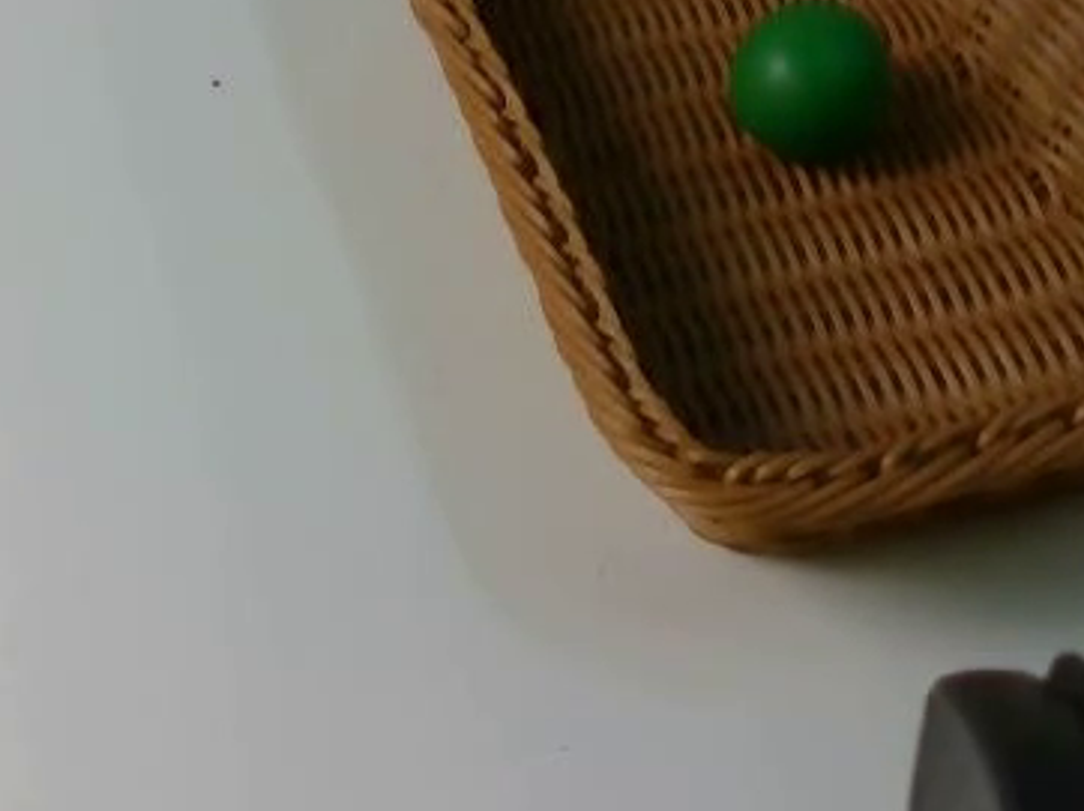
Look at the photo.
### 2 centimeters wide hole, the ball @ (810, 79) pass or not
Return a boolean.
false

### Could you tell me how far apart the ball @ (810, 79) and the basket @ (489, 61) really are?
9.0 centimeters

